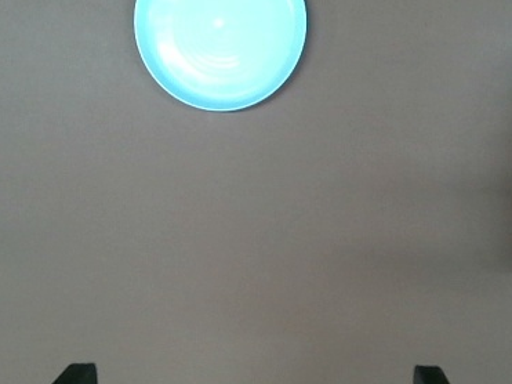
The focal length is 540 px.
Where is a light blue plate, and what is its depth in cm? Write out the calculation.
Position in the image: (221, 4)
Edges: (134, 22), (305, 22)
Apparent size = 305 − 134 = 171 px
Actual size ≈ 18.4 cm
Distance from the camera = focal length × actual size ÷ apparent size = 540 × 18.4 ÷ 171 = 58.1 cm
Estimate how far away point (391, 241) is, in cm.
62.0
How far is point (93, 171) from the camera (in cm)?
61.8
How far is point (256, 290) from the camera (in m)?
0.63
